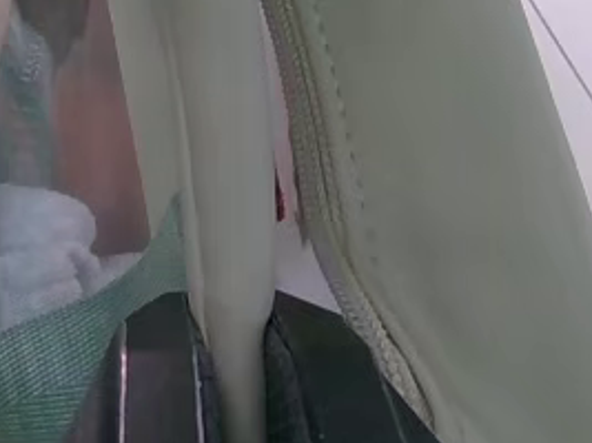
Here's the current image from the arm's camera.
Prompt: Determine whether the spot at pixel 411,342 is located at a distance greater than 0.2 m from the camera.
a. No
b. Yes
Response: a. No

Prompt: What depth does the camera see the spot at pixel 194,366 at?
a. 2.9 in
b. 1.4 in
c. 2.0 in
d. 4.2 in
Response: a. 2.9 in

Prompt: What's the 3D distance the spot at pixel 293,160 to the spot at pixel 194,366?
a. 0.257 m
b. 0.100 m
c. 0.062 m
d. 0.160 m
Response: c. 0.062 m

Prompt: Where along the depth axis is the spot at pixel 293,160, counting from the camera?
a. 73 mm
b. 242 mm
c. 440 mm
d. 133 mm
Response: d. 133 mm

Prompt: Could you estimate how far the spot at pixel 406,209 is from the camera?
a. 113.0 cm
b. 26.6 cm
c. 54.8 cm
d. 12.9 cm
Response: d. 12.9 cm

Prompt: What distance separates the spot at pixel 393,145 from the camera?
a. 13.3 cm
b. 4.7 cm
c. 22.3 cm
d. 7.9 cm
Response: a. 13.3 cm

